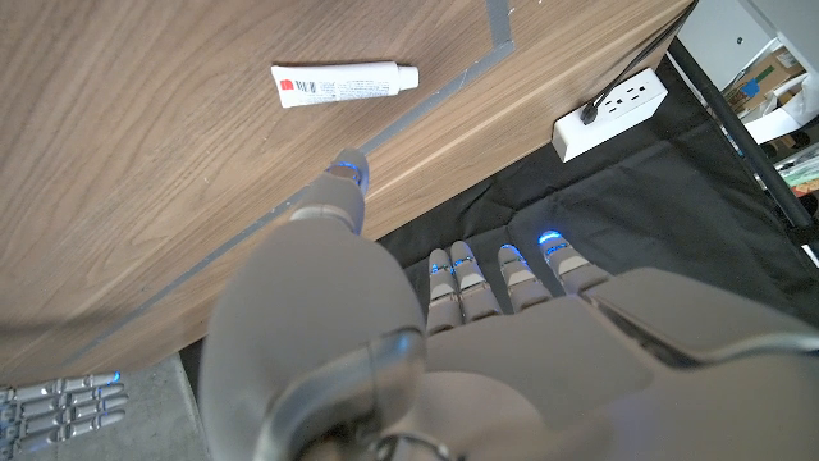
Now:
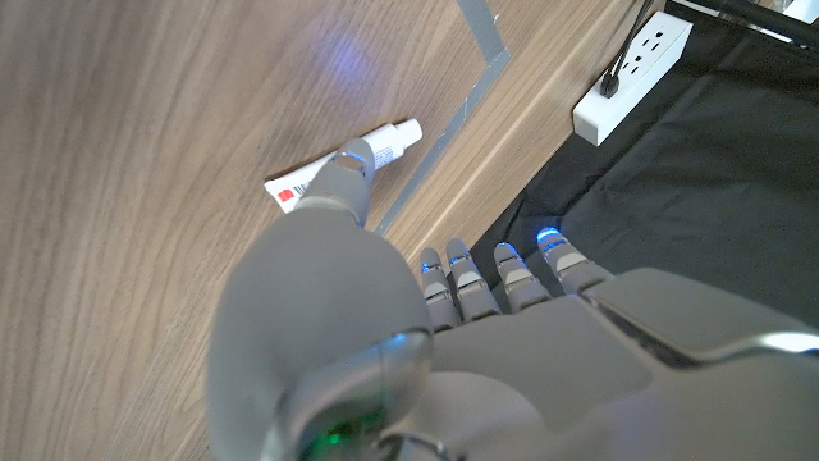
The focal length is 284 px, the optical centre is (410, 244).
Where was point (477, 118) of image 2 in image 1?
[472, 91]
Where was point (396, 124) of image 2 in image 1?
[399, 65]
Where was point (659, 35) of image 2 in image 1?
[642, 89]
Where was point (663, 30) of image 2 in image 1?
[646, 86]
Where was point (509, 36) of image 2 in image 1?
[519, 32]
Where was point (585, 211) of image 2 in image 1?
[535, 214]
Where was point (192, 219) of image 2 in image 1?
[199, 70]
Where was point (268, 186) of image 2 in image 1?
[273, 70]
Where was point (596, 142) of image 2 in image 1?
[563, 159]
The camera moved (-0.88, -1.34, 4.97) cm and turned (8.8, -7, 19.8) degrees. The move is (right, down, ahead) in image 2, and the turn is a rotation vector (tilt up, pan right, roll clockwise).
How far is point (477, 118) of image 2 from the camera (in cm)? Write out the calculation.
Same point in image 1: (472, 91)
Lens distortion: small, but non-square pixels can throw off triangulation
Depth by eye ~ 29.3 cm
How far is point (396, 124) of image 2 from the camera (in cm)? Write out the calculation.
Same point in image 1: (399, 65)
Lens distortion: small, but non-square pixels can throw off triangulation
Depth by eye ~ 23.3 cm
